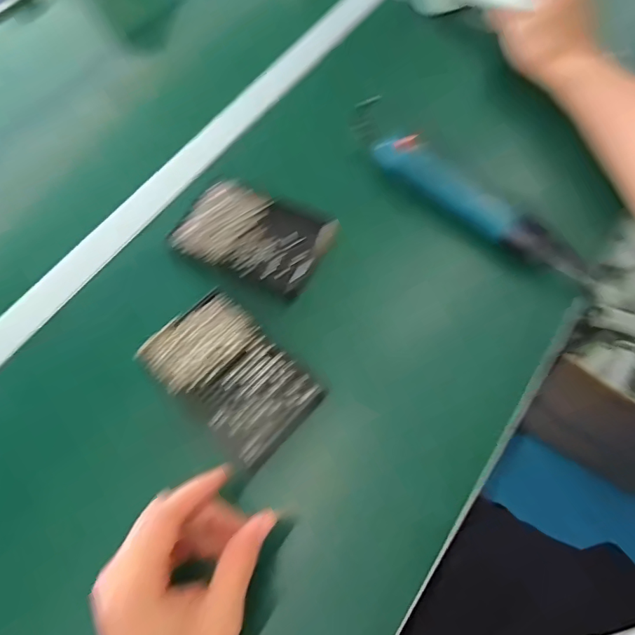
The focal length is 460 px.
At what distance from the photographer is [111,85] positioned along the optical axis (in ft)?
3.683

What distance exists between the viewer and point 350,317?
590 millimetres

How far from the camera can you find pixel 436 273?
0.552 m

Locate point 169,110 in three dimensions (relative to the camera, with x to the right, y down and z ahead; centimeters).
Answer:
(-39.6, -55.3, 121.8)

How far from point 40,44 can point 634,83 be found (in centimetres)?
113.1

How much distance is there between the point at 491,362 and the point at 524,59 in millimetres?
337

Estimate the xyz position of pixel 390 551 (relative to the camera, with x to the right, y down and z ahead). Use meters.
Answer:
(0.086, 0.279, 0.543)

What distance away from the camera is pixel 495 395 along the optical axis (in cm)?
54.0

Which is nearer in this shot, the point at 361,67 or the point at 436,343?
the point at 436,343

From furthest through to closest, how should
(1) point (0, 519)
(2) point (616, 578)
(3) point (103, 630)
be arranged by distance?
(2) point (616, 578) > (1) point (0, 519) > (3) point (103, 630)

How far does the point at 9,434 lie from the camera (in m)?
0.389

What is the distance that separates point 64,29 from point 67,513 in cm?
106.7

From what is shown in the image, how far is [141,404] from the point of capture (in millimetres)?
488

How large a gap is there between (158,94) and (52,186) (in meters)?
0.360

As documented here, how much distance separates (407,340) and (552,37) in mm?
364

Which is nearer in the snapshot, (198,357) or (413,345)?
(198,357)

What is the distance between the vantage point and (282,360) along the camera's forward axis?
0.390 metres

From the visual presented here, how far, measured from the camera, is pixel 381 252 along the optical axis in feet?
1.874

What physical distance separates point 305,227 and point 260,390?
0.171 metres

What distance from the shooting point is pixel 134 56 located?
3.669 ft

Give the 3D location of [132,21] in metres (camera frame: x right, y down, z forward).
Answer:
(-0.438, -0.700, 1.078)

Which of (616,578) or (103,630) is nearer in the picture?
(103,630)

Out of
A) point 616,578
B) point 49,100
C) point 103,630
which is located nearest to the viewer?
point 103,630
